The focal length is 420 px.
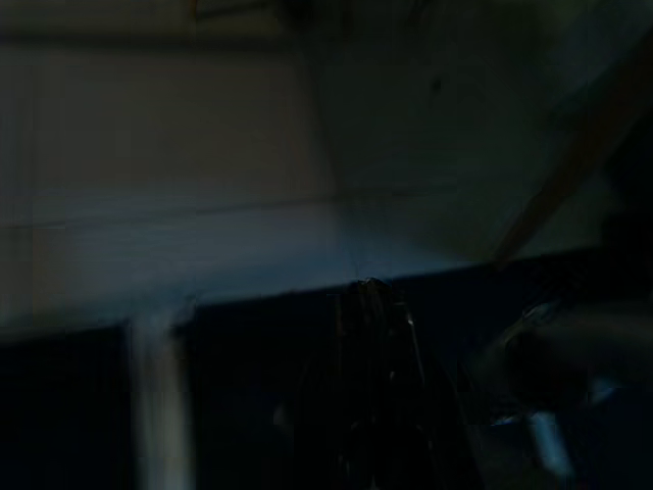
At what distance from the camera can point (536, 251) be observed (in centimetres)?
85.9

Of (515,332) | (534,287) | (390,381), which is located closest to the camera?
(390,381)

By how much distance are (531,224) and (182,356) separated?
60.6 cm

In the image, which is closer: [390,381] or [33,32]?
[390,381]

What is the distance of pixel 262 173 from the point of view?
0.811 meters

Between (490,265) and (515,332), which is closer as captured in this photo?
(515,332)

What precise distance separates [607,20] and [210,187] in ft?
2.920

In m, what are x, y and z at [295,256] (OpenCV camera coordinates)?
(-0.066, 0.021, 0.767)

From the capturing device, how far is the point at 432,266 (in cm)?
80.6

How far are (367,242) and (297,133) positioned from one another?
0.886 ft

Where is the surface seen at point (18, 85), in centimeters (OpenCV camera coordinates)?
(-61.5, -31.6, 80.5)

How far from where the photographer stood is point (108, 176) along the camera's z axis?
0.782 m

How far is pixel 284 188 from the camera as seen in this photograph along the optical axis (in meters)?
0.807

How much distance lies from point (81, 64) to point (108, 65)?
53 millimetres

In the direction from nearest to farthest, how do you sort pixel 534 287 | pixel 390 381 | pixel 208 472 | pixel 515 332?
1. pixel 390 381
2. pixel 515 332
3. pixel 208 472
4. pixel 534 287

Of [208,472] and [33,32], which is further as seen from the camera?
[33,32]

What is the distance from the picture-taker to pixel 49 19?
2.782 ft

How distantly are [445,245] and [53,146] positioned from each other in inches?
31.03

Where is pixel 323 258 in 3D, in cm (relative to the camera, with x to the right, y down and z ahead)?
(-1.3, 2.5, 77.5)

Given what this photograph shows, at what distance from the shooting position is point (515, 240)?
0.731 meters

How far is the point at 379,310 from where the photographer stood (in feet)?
0.278

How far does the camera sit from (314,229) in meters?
0.791

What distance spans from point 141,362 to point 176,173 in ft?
1.173
